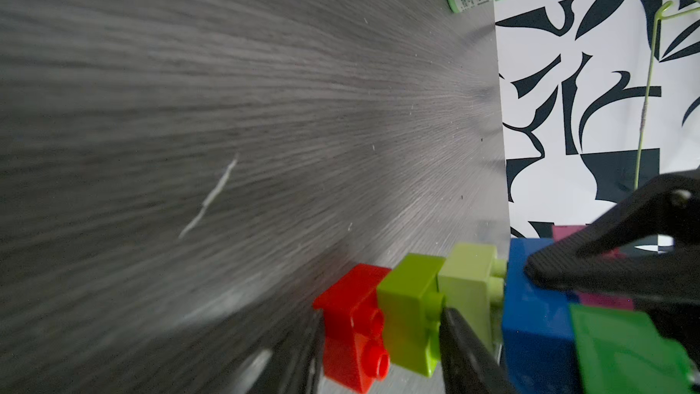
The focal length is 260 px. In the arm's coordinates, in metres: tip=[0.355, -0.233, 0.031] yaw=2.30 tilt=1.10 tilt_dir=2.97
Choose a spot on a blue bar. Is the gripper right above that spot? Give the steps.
Blue bar: at (530, 337)
Where the gripper would land: (371, 328)
Gap right in the image: about 0.010 m
Gap up in the image: about 0.005 m, ignoring height (the point only appears below the landing spot because of the viewpoint)
Image right, in the arm's axes = (cos(yaw), sin(yaw)) = (cos(2.30), sin(2.30)) = (-0.666, 0.746)
Image up, in the arm's axes = (-sin(yaw), cos(yaw)) = (-0.746, -0.666)
Move = gap right * image right + gap up * image up = 0.010 * (-0.666, 0.746) + 0.005 * (-0.746, -0.666) = (-0.010, 0.004) m
New position = tip + move = (0.355, -0.233) + (-0.010, 0.004) = (0.345, -0.229) m
Distance to move = sqrt((-0.010)^2 + 0.004^2) = 0.011 m
Lined up (within 0.02 m)? 0.011 < 0.02, so yes
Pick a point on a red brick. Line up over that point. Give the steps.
Red brick: at (350, 325)
Where the gripper would land: (371, 328)
Gap right in the image: about -0.014 m
Gap up in the image: about 0.006 m
Image right, in the arm's axes = (cos(yaw), sin(yaw)) = (cos(2.30), sin(2.30)) = (-0.666, 0.746)
Image up, in the arm's axes = (-sin(yaw), cos(yaw)) = (-0.746, -0.666)
Move = gap right * image right + gap up * image up = -0.014 * (-0.666, 0.746) + 0.006 * (-0.746, -0.666) = (0.005, -0.014) m
New position = tip + move = (0.355, -0.233) + (0.005, -0.014) = (0.360, -0.247) m
Distance to move = sqrt(0.005^2 + (-0.014)^2) = 0.015 m
Lined up already (within 0.02 m)? 0.015 < 0.02, so yes
